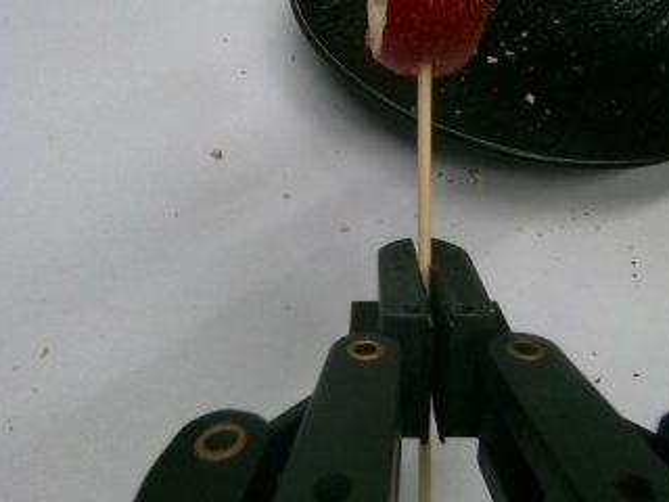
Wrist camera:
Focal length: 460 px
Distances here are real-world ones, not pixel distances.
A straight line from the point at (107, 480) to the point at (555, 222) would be 15.8 cm long.
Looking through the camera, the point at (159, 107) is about 18.3 cm away.
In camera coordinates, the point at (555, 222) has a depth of 16.1 cm.
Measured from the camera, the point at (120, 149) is 17.1 cm away.
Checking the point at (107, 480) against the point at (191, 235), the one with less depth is the point at (107, 480).
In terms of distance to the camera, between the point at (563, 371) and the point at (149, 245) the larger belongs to the point at (149, 245).
